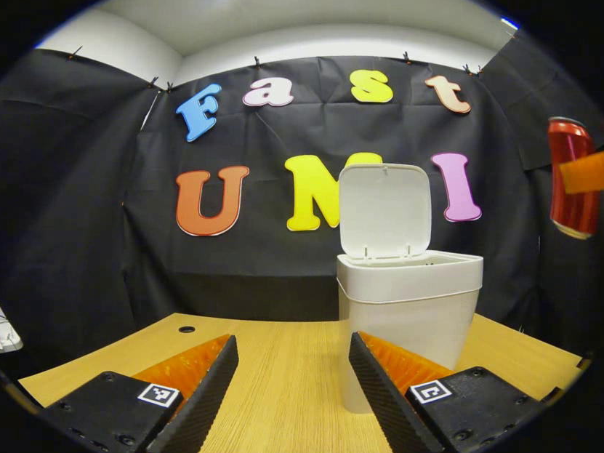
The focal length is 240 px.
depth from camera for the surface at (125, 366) 29.3 centimetres
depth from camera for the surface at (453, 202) 70.3 centimetres
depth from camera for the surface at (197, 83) 87.2 centimetres
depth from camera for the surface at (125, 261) 71.3 centimetres
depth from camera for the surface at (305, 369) 38.6 centimetres
